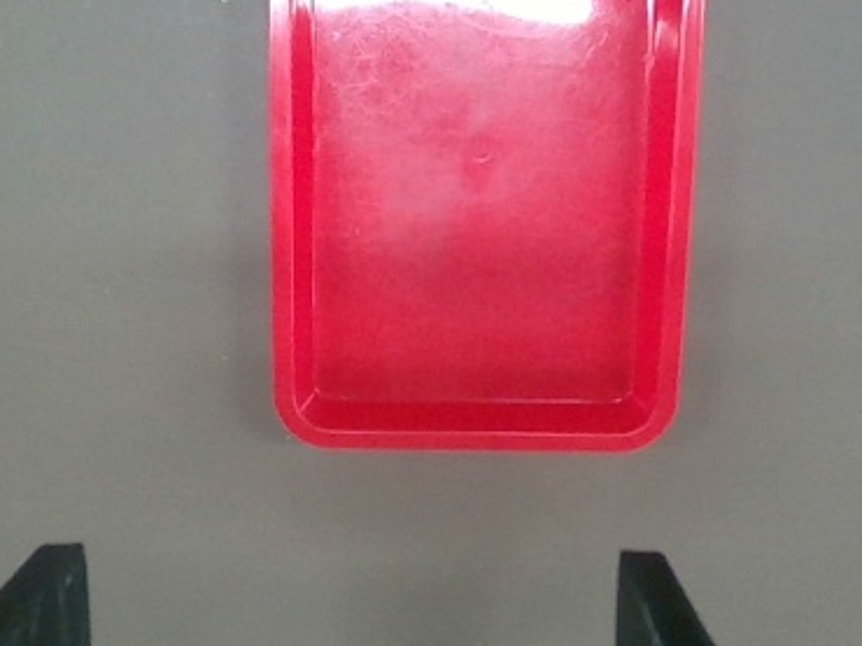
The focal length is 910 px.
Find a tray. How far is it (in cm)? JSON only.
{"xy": [485, 85], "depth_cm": 57.9}
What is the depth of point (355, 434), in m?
0.59
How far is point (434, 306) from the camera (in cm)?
60.6
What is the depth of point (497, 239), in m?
0.60
